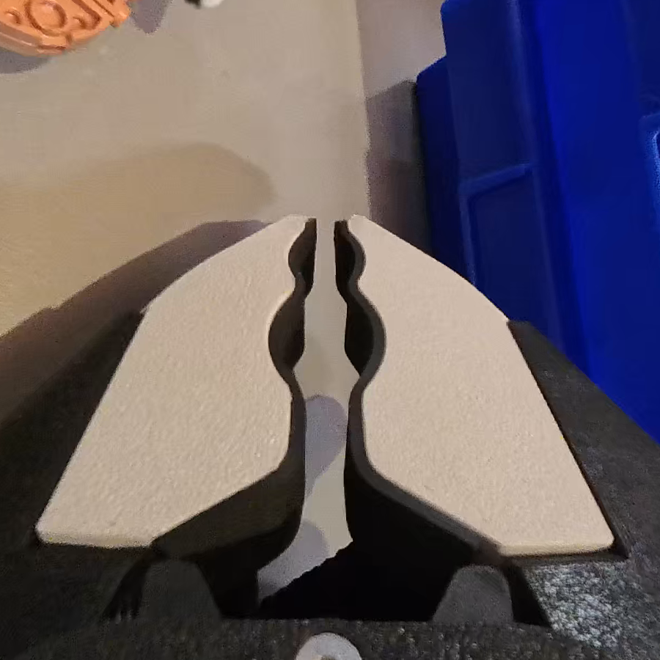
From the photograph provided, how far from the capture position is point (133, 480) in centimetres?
7.2

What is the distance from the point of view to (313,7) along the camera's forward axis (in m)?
0.17

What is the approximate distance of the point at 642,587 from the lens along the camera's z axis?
64mm

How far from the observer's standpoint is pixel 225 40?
0.493 feet

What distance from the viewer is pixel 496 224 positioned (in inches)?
6.51

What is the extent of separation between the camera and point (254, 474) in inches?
2.87

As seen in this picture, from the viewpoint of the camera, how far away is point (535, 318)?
0.16 meters

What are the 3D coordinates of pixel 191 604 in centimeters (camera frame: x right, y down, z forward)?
(-1.3, 2.6, 6.1)

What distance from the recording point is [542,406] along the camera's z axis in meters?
0.08

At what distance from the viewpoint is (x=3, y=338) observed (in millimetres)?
109
